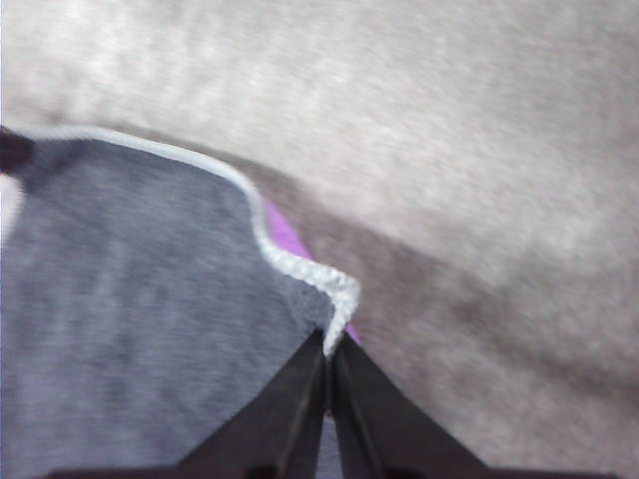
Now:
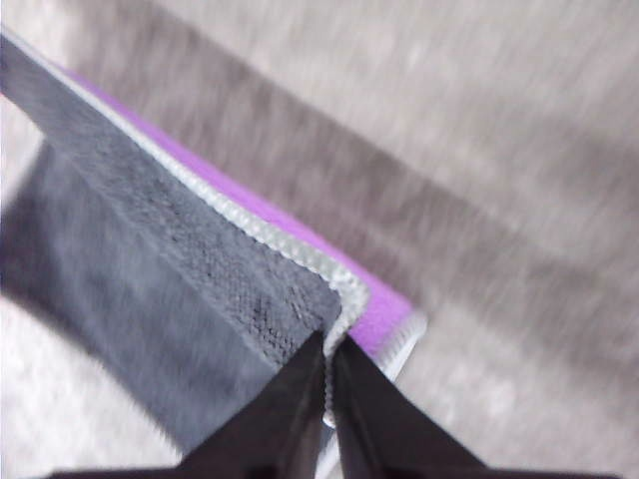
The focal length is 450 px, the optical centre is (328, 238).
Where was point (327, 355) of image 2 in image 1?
on the gripper
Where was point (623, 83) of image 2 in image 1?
[514, 274]
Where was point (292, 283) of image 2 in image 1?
moved
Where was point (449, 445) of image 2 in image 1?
on the gripper
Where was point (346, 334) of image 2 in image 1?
on the gripper
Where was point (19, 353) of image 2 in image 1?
out of view
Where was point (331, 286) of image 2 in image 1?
moved
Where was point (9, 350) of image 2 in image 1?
out of view
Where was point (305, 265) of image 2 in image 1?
moved
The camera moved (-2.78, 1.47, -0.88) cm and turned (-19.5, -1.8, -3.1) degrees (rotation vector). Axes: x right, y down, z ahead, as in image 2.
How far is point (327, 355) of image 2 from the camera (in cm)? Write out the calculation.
Same point in image 1: it moves with the camera, so can't triangulate
Depth by eye ≈ 11.1 cm
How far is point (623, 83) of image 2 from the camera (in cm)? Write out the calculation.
Same point in image 1: (514, 274)
Lens distortion: small
Without the rotation = (514, 274) rotated by (19.5, 1.8, 3.1) degrees = (538, 129)
Parallax in x = 538 − 623 = -85 px
Pixels from centre = 538 − 328 = 210 px
Depth = (focal length × move right − pixels from centre × move ahead) / parallax = (450 × (-2.78) − 210 × (-0.88)) / (-85) = (-1251 − (-184.8)) / (-85) = -1066.2 / (-85) = 12.5 cm
